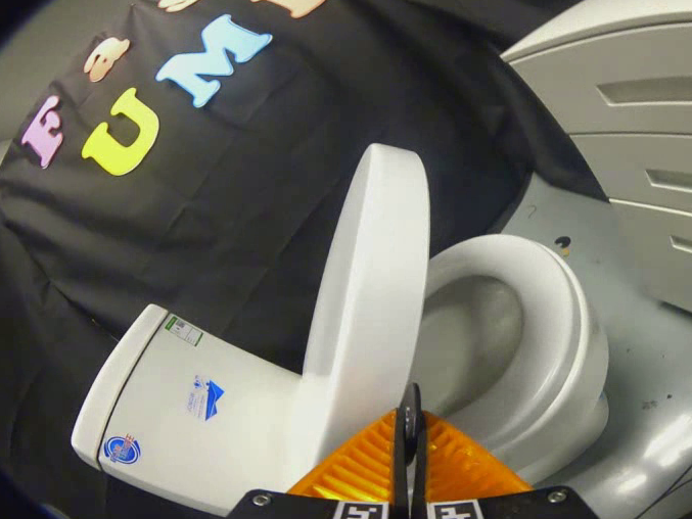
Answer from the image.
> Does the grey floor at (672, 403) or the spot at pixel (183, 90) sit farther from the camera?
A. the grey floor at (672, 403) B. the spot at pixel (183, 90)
B
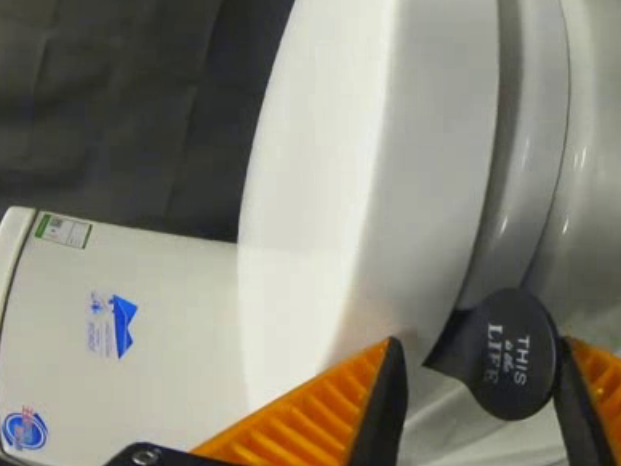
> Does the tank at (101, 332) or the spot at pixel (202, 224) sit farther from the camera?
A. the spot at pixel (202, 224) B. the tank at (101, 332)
A
